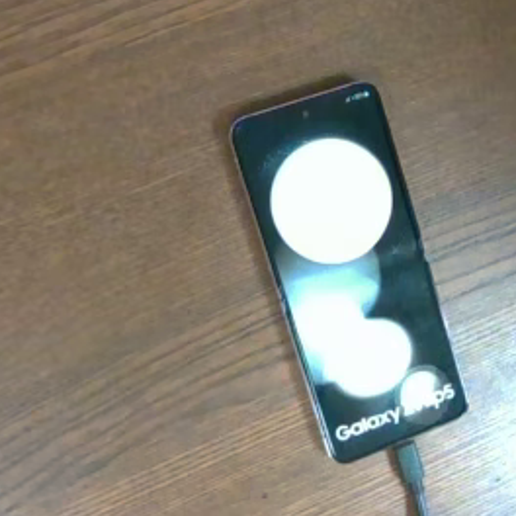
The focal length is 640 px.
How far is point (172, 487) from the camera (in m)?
0.283
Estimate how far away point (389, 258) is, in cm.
29.2
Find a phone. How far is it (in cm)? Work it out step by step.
Location: (313, 145)
Opposite edges: (299, 100), (402, 439)
Size in the image = √((402 − 299)² + (439 − 100)²) = 354 px
Physical size ≈ 16.4 cm
Depth = focal length × physical size ÷ size in the image = 640 × 16.4 ÷ 354 = 29.6 cm
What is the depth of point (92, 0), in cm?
27.8
